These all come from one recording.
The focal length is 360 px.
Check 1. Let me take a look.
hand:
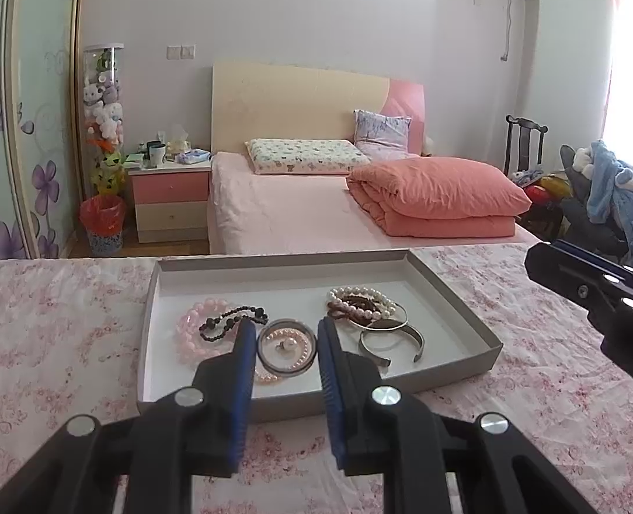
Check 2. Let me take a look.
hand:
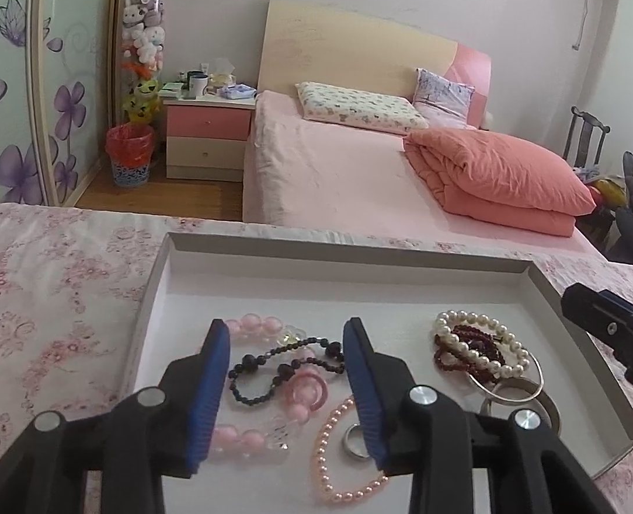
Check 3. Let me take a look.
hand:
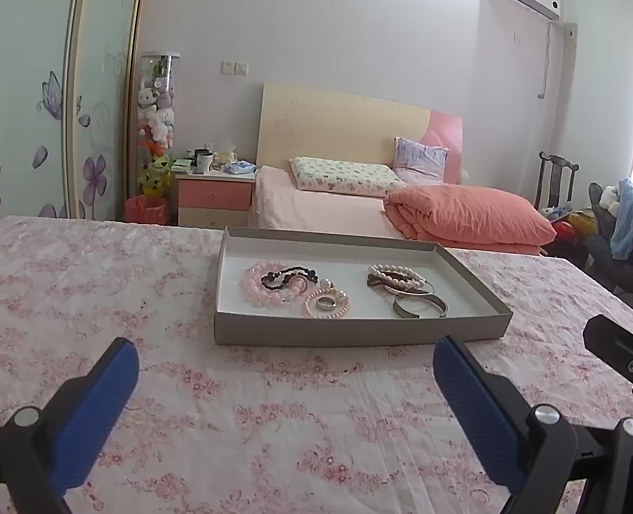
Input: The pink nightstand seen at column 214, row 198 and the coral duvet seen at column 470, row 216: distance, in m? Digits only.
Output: 1.39
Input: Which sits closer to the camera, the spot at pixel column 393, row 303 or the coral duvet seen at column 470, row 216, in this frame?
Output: spot at pixel column 393, row 303
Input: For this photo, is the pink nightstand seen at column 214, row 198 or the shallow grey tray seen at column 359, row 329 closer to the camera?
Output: shallow grey tray
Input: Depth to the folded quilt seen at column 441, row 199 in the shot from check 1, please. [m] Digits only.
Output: 1.27
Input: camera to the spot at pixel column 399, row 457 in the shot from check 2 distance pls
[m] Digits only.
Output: 0.07
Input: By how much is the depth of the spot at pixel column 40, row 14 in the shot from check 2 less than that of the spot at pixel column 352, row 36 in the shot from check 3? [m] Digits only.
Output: 1.31
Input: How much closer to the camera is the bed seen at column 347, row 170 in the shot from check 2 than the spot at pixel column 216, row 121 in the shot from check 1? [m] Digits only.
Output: 0.77
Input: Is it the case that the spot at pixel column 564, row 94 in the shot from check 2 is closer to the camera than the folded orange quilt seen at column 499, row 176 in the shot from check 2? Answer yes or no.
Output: no
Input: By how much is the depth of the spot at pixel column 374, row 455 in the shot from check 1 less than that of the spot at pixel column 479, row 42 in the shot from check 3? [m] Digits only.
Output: 2.14
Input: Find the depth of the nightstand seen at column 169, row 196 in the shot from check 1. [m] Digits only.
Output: 1.85
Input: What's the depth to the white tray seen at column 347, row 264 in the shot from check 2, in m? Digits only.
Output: 0.26
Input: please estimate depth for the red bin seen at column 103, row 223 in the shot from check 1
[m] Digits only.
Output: 1.67
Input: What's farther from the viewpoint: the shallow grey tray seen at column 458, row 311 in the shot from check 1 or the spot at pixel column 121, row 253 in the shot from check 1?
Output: spot at pixel column 121, row 253 in the shot from check 1
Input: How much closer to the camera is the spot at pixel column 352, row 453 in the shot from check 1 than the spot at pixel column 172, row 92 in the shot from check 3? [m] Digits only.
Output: 1.79
